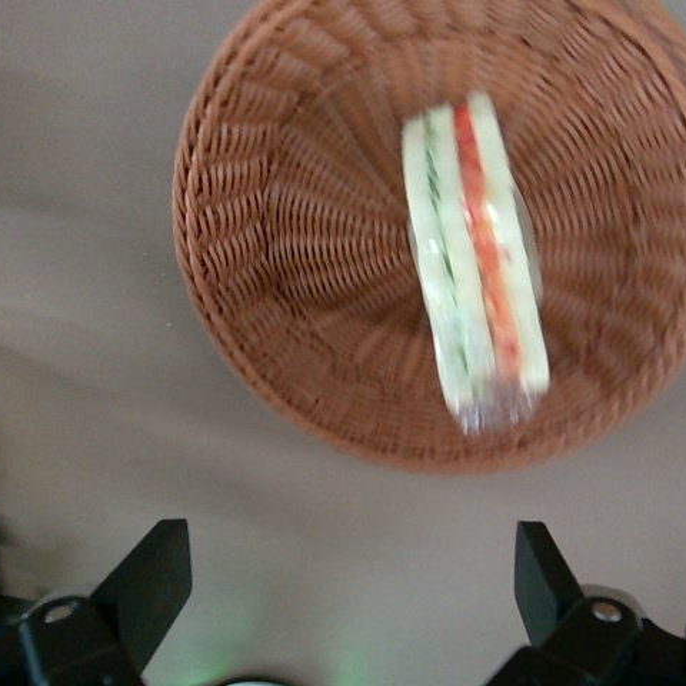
Getting the fingertips onto the basket near (266,286) requires moving 0.072 metres left, 0.060 metres up and 0.207 metres forward.
